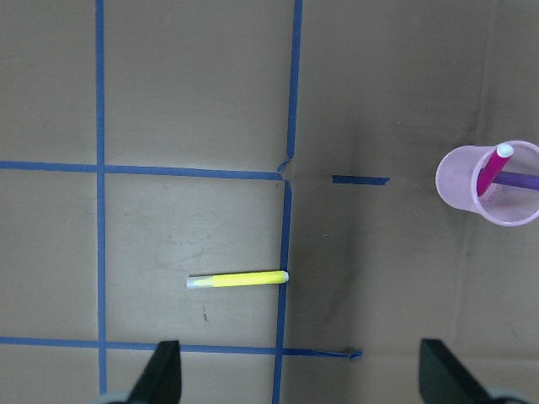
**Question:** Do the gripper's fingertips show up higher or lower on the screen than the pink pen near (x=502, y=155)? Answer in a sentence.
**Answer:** In the 2D image, the gripper's fingertips appear lower than the pink pen near (x=502, y=155).

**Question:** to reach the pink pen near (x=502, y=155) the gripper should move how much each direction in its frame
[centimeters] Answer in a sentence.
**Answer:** Using the gripper's own axes, the move from the fingertips to the pink pen near (x=502, y=155) is 21.9 cm right, 8.1 cm up and 23.9 cm forward.

